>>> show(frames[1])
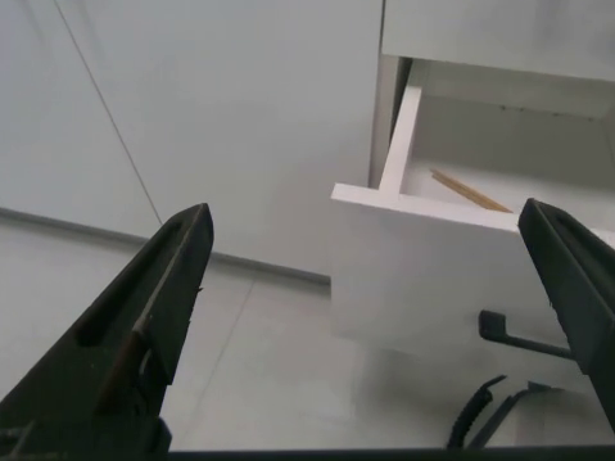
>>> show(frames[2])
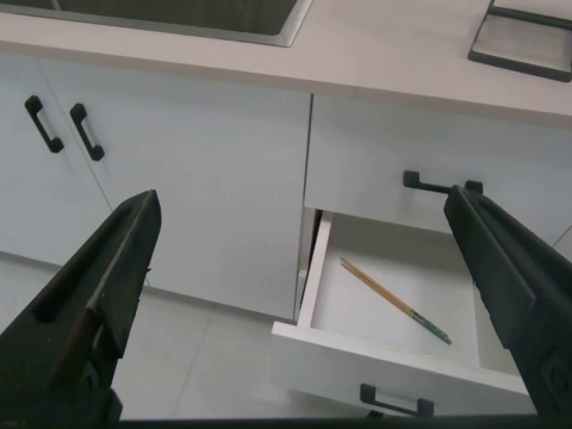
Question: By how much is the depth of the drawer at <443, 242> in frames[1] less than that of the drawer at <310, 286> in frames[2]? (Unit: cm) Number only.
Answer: 23.7

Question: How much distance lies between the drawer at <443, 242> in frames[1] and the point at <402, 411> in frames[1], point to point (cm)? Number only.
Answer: 44.9

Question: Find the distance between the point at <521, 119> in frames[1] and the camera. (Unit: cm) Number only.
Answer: 60.6

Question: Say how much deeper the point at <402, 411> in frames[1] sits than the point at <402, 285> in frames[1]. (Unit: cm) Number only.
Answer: 30.4

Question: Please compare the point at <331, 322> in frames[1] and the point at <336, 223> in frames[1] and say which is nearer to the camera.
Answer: point at <336, 223> in frames[1]

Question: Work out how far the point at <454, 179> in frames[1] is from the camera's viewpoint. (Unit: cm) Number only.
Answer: 52.2

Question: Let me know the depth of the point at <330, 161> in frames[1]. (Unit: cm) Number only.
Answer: 51.3

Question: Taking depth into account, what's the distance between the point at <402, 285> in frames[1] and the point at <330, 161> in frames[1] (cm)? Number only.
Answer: 22.7

